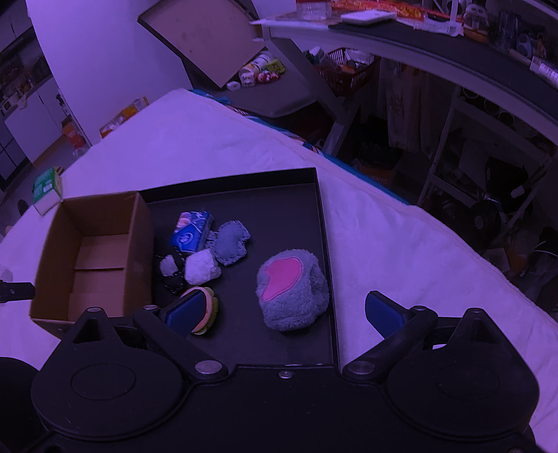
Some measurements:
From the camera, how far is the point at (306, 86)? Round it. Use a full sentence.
The point at (306, 86) has a depth from the camera of 0.53 m.
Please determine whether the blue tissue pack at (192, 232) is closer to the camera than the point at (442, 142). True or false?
True.
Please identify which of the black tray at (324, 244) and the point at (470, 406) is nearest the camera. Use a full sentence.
Comparing the black tray at (324, 244) and the point at (470, 406), the smaller distance from the camera belongs to the point at (470, 406).
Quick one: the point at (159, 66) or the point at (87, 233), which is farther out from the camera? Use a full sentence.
Of the point at (87, 233) and the point at (159, 66), the more remote from the camera is the point at (159, 66).
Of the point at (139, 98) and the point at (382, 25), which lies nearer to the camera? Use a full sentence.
The point at (139, 98) and the point at (382, 25) differ in depth, and the closer of them is the point at (382, 25).
